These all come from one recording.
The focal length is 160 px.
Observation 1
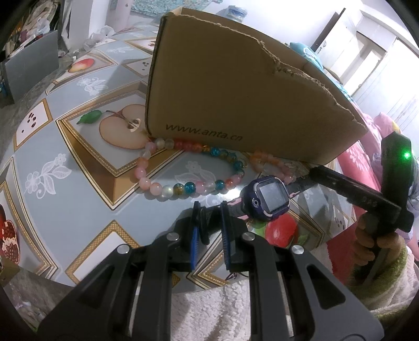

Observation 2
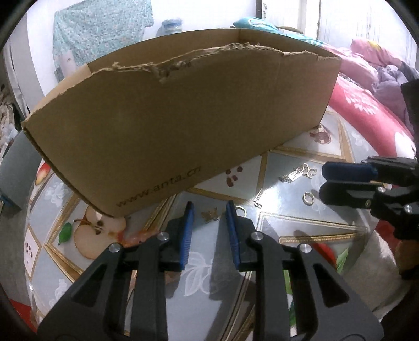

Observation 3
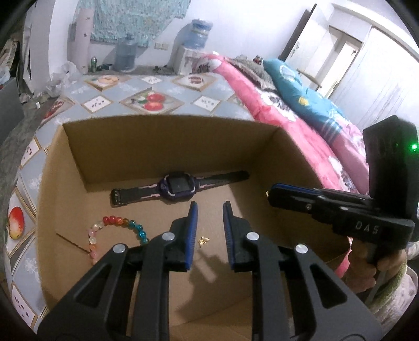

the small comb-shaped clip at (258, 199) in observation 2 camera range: 14 centimeters
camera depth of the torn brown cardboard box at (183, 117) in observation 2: 9 centimeters
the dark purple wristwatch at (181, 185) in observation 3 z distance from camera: 23 centimeters
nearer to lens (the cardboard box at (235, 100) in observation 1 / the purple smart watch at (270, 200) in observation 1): the cardboard box
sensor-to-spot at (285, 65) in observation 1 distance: 9 centimeters
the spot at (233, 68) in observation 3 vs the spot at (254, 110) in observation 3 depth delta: 17 centimeters
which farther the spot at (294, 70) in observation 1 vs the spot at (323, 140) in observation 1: the spot at (323, 140) in observation 1
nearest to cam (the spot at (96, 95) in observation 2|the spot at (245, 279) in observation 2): the spot at (96, 95) in observation 2
